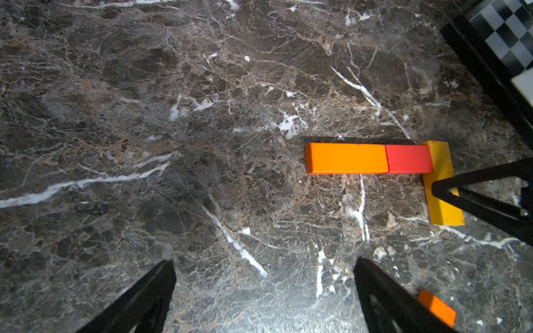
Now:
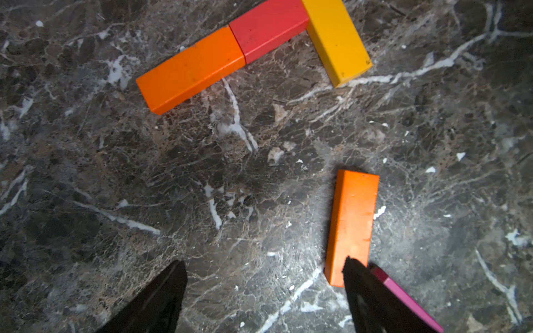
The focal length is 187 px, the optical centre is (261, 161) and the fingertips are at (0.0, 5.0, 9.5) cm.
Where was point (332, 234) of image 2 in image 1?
out of view
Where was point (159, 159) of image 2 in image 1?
[292, 208]
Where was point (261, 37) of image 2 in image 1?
[403, 166]
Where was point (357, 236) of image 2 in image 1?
out of view
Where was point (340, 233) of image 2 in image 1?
out of view
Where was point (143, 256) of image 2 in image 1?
[241, 293]
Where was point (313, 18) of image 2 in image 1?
[435, 173]
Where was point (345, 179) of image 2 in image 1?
[433, 303]
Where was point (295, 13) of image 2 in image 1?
[426, 164]
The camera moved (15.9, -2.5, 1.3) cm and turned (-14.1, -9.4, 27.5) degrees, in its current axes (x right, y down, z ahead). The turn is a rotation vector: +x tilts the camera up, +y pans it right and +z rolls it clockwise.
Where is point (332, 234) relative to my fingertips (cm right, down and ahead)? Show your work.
In image 1: out of view, so can't triangulate
Depth by eye ≈ 15.9 cm
Right of the camera ≈ 6.0 cm
Down from the camera ≈ 5.8 cm
Offset = (right, down, depth) - fingertips = (6.0, 5.8, 15.9) - (0.0, 5.0, 9.5) = (6.0, 0.8, 6.4) cm
Would closing now pinch that exact spot? no
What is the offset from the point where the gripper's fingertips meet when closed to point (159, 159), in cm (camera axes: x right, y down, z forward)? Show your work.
In image 1: (292, 208)
Lens distortion: small
Corrected for the turn = (292, 208) rotated by (14.1, 9.4, -27.5) degrees = (331, 136)
Disparity in x = 331 - 159 = 172 px
Pixels from centre = 331 - 261 = 70 px
Depth = (focal length * move right - pixels from centre * move ahead) / disparity = (187 * 15.9 - 70 * 1.3) / 172 = (2973.3 - 91) / 172 = 2882.3 / 172 = 16.8 cm
Right of the camera = (x - centre x) * depth / focal length = (159 - 261) * 16.8 / 187 = -9.2 cm
Down from the camera = (y - centre y) * depth / focal length = (159 - 161) * 16.8 / 187 = -0.2 cm
Offset = (right, down, depth) - fingertips = (-9.2, -0.2, 16.8) - (0.0, 5.0, 9.5) = (-9.2, -5.2, 7.3) cm
Would closing now pinch that exact spot? no
